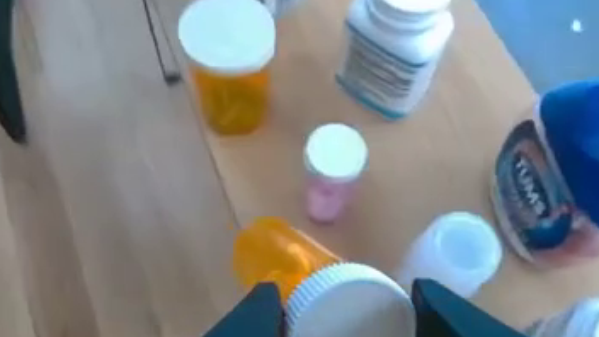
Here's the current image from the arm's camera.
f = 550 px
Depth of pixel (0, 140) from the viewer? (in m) ~0.463 m
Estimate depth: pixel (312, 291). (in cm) ~9.7 cm
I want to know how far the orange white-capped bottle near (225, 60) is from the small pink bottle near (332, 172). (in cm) ~7.1 cm
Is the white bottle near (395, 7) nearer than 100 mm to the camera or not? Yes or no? no
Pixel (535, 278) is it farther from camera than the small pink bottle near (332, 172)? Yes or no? yes
